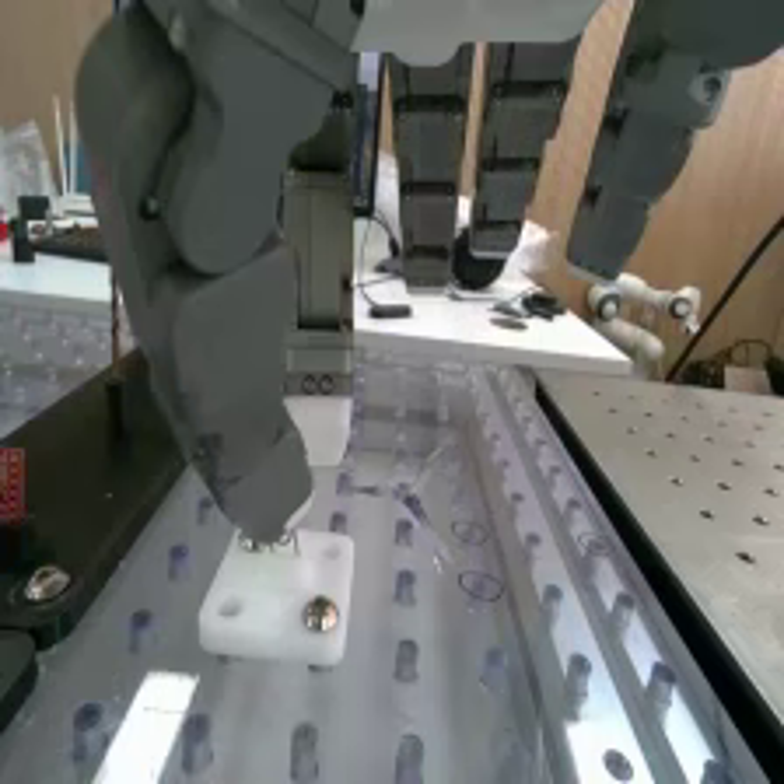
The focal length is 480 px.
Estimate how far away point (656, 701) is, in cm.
12.8
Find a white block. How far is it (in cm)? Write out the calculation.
Location: (281, 600)
Edges: (210, 586), (349, 602)
Span in the image = √((349 − 210)² + (602 − 586)²) = 140 px
Real span ≈ 3.9 cm
Distance = focal length × real span / span in the image = 480 × 3.9 / 140 = 13.4 cm
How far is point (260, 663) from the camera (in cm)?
12.4
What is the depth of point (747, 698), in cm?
13.8
